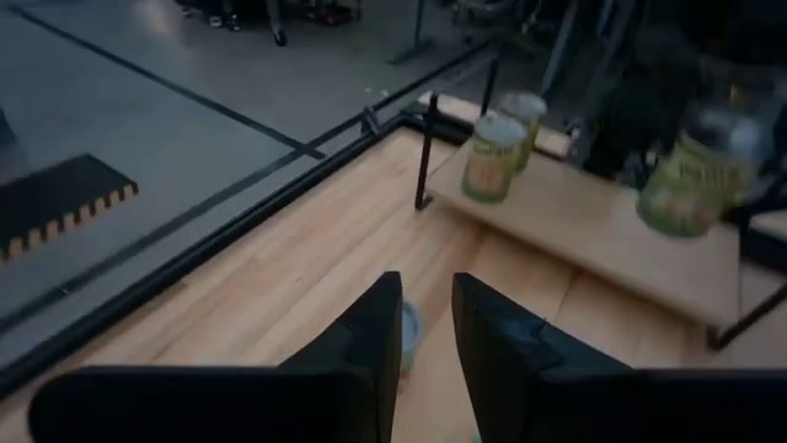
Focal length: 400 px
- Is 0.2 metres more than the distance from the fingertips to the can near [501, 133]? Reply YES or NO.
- NO.
